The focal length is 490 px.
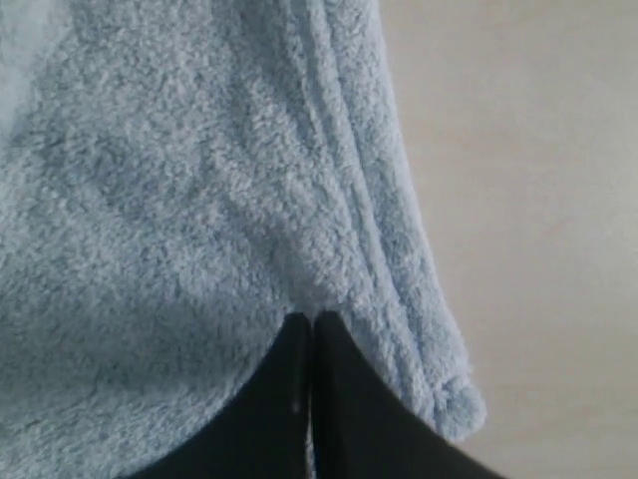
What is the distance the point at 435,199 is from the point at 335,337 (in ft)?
0.187

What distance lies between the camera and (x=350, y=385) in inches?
3.30

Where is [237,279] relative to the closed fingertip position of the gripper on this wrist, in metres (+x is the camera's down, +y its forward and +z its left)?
(-0.016, 0.005, 0.020)

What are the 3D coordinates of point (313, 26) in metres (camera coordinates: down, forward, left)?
(-0.046, 0.118, 0.001)

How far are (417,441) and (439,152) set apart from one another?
3.46 inches

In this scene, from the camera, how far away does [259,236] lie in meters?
0.124

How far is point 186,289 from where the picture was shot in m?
0.122

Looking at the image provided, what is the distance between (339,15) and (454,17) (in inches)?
1.35

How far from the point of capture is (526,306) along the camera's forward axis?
15.3 cm

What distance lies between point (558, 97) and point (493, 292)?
2.37 inches

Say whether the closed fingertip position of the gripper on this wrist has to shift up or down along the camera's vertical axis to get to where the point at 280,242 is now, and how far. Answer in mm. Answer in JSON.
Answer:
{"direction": "up", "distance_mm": 25}

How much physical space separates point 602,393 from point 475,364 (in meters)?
0.050

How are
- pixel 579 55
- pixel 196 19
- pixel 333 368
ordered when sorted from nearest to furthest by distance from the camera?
pixel 333 368, pixel 196 19, pixel 579 55

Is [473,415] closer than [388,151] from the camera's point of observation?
No

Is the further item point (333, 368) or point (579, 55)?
point (579, 55)

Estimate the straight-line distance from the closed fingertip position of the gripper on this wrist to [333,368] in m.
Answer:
0.031

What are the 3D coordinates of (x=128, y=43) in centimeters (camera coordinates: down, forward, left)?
(-4.0, 11.3, 4.3)

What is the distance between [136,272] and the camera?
120mm

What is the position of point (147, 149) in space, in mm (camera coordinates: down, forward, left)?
(-16, 116, 40)

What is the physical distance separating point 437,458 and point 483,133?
3.92 inches

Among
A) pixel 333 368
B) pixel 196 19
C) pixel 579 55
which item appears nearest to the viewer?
pixel 333 368

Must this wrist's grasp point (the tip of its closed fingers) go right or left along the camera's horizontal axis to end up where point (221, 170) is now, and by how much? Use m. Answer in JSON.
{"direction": "left", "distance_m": 0.023}

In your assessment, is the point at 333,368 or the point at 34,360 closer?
the point at 333,368

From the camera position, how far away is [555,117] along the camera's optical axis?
14.5 centimetres

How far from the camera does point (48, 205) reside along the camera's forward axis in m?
0.114

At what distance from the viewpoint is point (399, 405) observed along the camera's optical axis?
79 millimetres

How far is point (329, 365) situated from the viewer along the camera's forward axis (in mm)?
91
